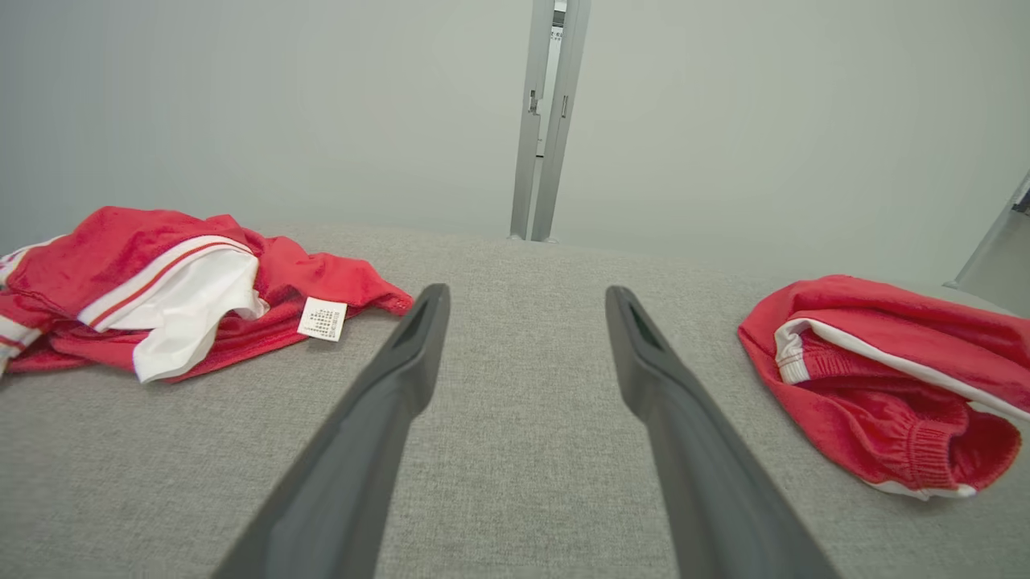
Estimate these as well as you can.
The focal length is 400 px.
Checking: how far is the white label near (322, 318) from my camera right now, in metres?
about 0.265 metres
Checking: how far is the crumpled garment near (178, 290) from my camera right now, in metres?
about 0.266 metres
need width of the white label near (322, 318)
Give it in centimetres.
about 2.7 centimetres
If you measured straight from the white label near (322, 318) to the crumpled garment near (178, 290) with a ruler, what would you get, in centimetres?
about 10.5 centimetres
